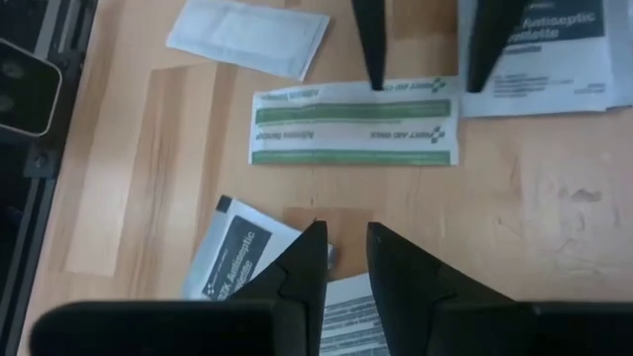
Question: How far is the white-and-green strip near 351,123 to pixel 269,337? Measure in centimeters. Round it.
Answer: Approx. 11 centimeters.

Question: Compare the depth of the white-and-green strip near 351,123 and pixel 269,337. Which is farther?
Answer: The white-and-green strip near 351,123.

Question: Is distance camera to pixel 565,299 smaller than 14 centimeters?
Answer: Yes.

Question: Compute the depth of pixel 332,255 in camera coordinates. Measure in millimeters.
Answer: Approx. 126 millimeters.

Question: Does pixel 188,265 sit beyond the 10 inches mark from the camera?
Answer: No.

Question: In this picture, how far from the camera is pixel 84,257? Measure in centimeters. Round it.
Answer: Approx. 17 centimeters.

